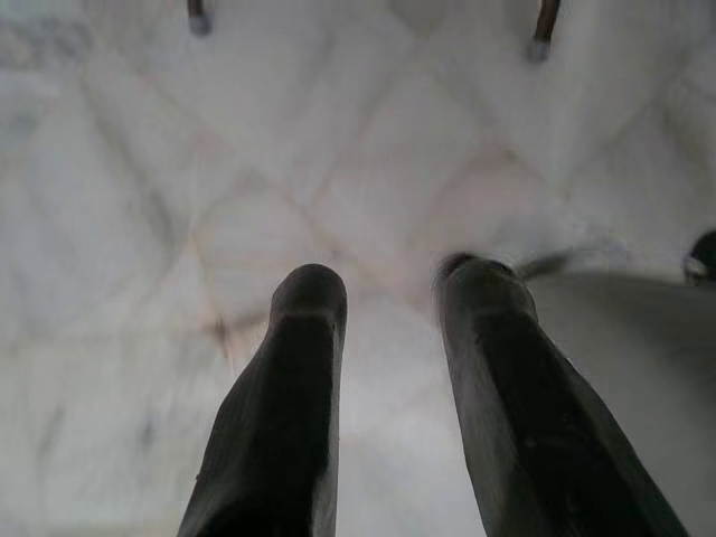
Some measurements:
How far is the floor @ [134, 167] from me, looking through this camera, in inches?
25.4
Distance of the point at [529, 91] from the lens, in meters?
0.571
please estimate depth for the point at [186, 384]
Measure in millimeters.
657
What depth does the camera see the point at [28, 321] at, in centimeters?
68.4
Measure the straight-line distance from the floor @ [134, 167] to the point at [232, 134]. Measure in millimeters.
152
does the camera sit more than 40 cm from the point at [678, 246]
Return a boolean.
True
